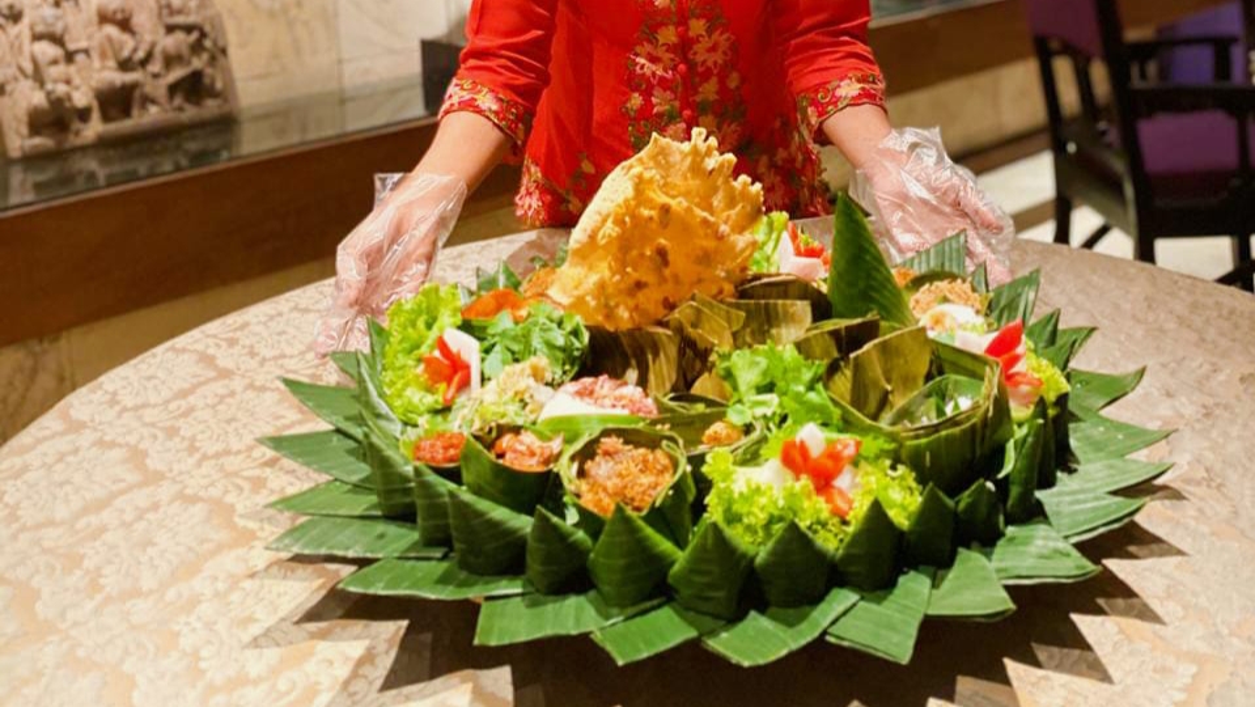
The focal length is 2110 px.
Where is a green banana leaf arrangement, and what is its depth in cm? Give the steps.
Location: (700, 559)
Edge pixels: (275, 540), (1165, 435)
Apparent size = √((1165 - 275)² + (540 - 435)²) = 896 px
Real size ≈ 60.8 cm
Depth = focal length · real size / apparent size = 2110 · 60.8 / 896 = 143.2 cm
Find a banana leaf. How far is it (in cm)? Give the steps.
Location: (428, 581)
Edge pixels: (340, 580), (522, 585)
Apparent size = √((522 - 340)² + (585 - 580)²) = 182 px
Real size ≈ 12.1 cm
Depth = focal length · real size / apparent size = 2110 · 12.1 / 182 = 140.3 cm
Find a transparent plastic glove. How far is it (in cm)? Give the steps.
Location: (389, 254)
Edge pixels: (321, 354), (441, 174)
Apparent size = √((441 - 321)² + (354 - 174)²) = 216 px
Real size ≈ 18.6 cm
Depth = focal length · real size / apparent size = 2110 · 18.6 / 216 = 181.7 cm
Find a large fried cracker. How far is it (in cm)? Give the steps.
Location: (661, 236)
Edge pixels: (567, 309), (734, 165)
Apparent size = √((734 - 567)² + (309 - 165)²) = 221 px
Real size ≈ 16.9 cm
Depth = focal length · real size / apparent size = 2110 · 16.9 / 221 = 161.4 cm
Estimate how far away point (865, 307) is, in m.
1.623
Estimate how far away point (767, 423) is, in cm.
149.3
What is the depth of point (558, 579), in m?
1.382
